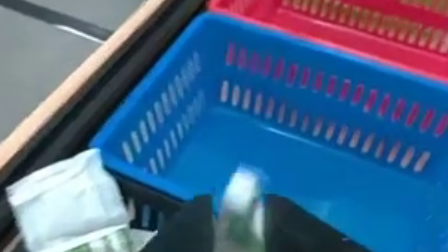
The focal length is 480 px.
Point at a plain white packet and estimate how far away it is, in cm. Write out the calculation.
Pixel: (66, 200)
Endpoints: (16, 221), (116, 183)
Span in pixels = sqrt((116 - 16)^2 + (221 - 183)^2) = 107 px
Physical span ≈ 3.9 cm
Depth = focal length * physical span / span in pixels = 480 * 3.9 / 107 = 17.5 cm
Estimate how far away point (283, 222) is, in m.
0.089
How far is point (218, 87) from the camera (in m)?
0.279
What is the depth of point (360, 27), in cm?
33.7
